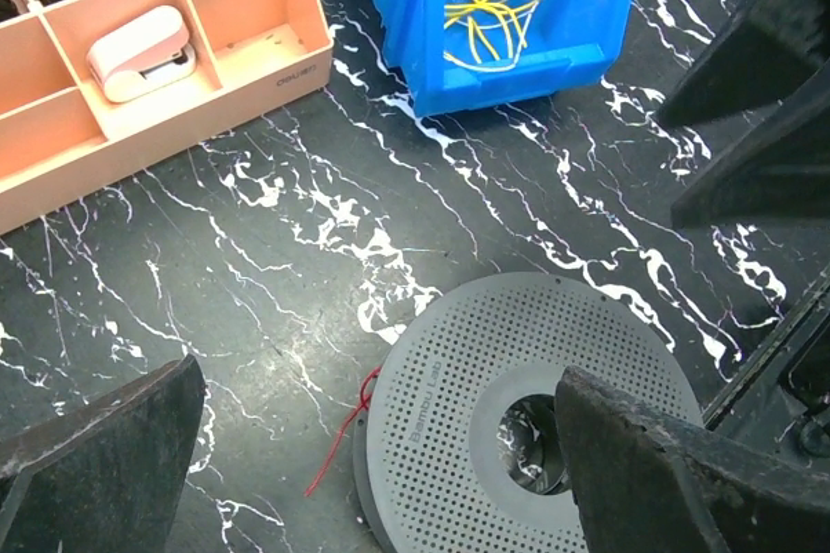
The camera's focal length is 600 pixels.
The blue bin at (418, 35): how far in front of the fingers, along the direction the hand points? 11.7 inches
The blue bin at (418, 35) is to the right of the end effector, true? Yes
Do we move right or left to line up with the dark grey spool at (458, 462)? Right
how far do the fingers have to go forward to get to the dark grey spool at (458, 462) 2.1 inches
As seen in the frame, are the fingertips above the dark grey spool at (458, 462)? Yes
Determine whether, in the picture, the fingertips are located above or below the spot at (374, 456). Above
